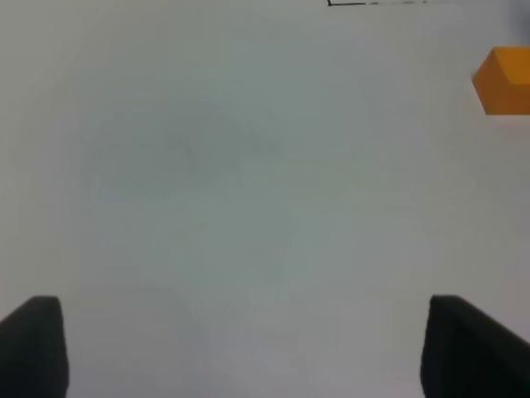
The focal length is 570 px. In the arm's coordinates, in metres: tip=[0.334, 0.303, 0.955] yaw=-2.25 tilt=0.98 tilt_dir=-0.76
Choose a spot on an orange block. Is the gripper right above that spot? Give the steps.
Orange block: at (502, 81)
Where the gripper would land: below the image
Offset right in the image ≈ 0.222 m
Offset up in the image ≈ 0.251 m
Image right, in the arm's axes = (cos(yaw), sin(yaw)) = (cos(-2.25), sin(-2.25)) = (-0.628, -0.778)
Image up, in the arm's axes = (-sin(yaw), cos(yaw)) = (0.778, -0.628)
Move = offset right × image right + offset up × image up = 0.222 × (-0.628, -0.778) + 0.251 × (0.778, -0.628) = (0.056, -0.330) m
Target = tip + move = (0.334, 0.303) + (0.056, -0.330) = (0.390, -0.027) m
Distance to move = √(0.056² + (-0.330)²) = 0.335 m
Lined up (within 0.02 m)? 0.335 ≥ 0.02, so no
